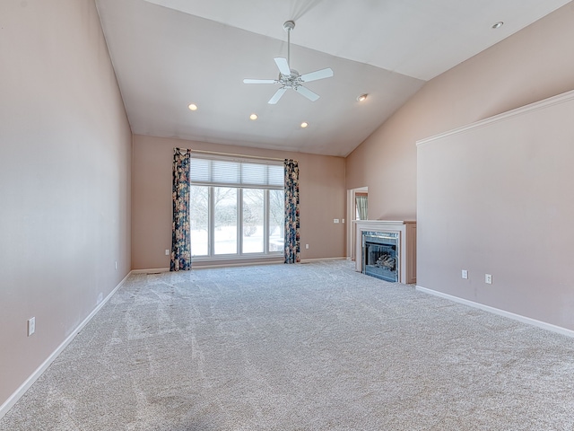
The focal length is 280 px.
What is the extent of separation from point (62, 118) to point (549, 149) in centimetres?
498

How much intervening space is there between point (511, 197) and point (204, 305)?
4.20 m

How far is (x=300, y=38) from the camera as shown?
4.22 m

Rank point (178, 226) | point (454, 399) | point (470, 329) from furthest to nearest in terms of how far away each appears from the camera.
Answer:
1. point (178, 226)
2. point (470, 329)
3. point (454, 399)

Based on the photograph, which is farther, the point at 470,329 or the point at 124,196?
the point at 124,196

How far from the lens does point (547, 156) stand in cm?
315

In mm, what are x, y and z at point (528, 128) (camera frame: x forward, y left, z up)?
(3322, -2835, 1015)

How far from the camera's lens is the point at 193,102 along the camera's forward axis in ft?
17.9

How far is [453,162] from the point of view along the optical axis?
423 centimetres

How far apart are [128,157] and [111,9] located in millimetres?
2770

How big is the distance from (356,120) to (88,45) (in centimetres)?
517

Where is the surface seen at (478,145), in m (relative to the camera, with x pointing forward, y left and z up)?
(3.88, -2.62, 0.95)

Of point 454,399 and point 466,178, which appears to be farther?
point 466,178

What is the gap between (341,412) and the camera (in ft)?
5.75

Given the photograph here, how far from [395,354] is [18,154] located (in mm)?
3274

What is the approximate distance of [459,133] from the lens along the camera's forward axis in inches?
163

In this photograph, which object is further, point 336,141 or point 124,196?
point 336,141

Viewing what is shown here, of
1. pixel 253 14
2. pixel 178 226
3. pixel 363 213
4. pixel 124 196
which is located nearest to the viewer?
pixel 253 14

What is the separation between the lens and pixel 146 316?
3461mm

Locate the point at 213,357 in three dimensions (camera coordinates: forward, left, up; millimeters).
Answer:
(2449, 640, -1229)

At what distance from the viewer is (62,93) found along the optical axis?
2.59 metres

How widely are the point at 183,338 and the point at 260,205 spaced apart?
189 inches

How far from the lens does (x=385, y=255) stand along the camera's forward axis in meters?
5.75
